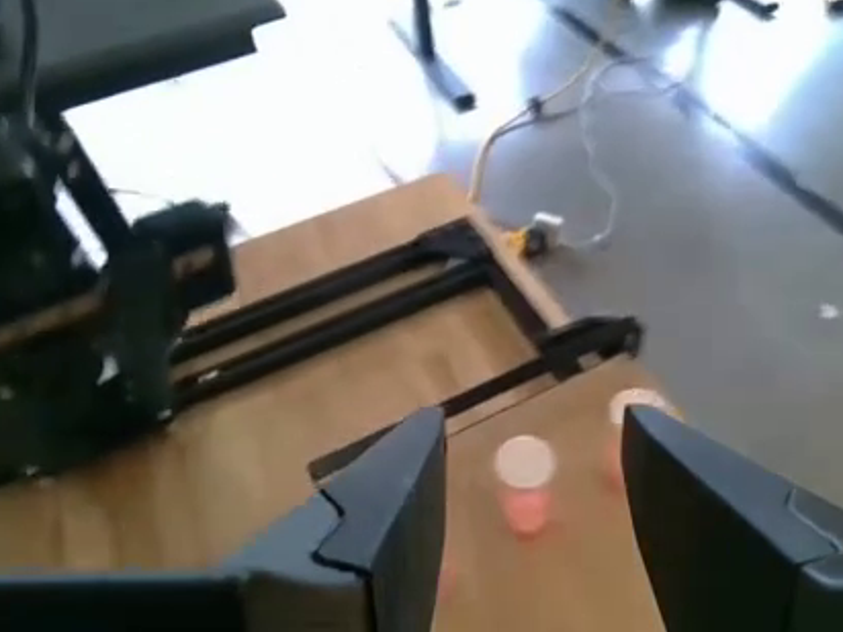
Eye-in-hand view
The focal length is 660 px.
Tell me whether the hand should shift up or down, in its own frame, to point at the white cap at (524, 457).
down
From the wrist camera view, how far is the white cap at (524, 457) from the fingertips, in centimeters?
20 centimeters
